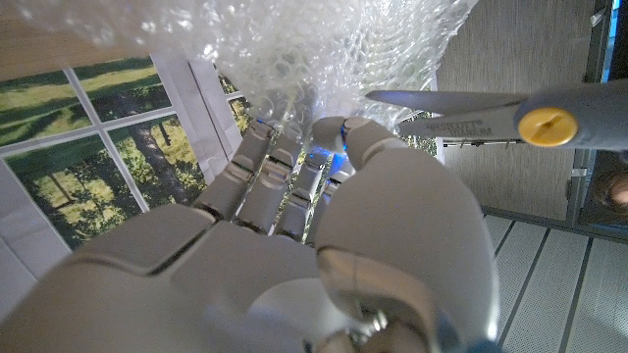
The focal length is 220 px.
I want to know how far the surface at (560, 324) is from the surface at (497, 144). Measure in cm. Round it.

Approximately 110 centimetres.

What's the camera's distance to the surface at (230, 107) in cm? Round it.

Roughly 48 centimetres.

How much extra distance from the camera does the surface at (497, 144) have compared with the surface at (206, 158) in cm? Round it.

I'd say 122 centimetres.

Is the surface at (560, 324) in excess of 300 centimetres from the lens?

no

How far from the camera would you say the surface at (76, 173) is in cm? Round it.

Its depth is about 36 centimetres.

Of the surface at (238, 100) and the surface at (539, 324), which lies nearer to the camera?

Looks like the surface at (238, 100).

